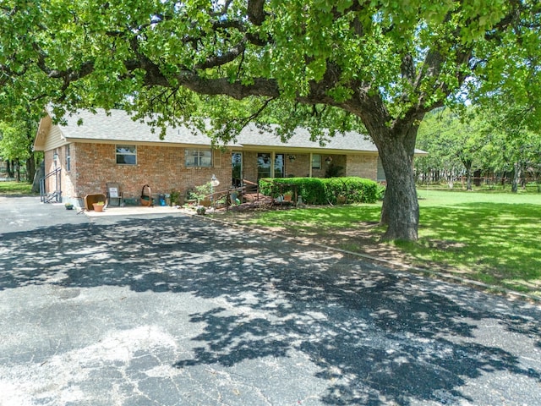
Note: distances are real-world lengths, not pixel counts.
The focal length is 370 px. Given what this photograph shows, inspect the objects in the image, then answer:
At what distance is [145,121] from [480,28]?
17.9 metres

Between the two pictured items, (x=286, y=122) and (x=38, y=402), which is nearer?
(x=38, y=402)

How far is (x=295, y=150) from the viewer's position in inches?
828

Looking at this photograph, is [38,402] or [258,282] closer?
[38,402]

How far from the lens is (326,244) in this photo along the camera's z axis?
29.8 ft

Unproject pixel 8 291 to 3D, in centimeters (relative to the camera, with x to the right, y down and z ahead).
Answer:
(-386, 130, 539)

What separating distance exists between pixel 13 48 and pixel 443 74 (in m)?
7.86

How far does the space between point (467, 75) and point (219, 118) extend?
8.64m

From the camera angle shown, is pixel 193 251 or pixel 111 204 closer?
pixel 193 251

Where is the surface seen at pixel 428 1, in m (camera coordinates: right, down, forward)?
(1.66, -2.13, 3.87)

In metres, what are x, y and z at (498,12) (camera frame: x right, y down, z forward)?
(2.62, -2.19, 4.22)

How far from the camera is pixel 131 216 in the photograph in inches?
559

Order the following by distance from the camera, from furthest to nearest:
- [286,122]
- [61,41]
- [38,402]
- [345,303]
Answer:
[286,122] → [61,41] → [345,303] → [38,402]

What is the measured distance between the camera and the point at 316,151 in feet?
71.5

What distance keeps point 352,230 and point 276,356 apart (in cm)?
794

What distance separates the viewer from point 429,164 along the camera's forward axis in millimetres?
43250

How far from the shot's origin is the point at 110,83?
6.89 m

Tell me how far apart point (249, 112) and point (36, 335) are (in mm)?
14815

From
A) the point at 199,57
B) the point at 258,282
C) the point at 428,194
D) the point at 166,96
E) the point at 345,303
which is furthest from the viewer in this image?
the point at 428,194

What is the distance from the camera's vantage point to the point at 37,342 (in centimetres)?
377

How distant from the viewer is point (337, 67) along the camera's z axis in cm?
797

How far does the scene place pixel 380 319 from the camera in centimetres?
444

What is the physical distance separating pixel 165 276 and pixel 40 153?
33109mm
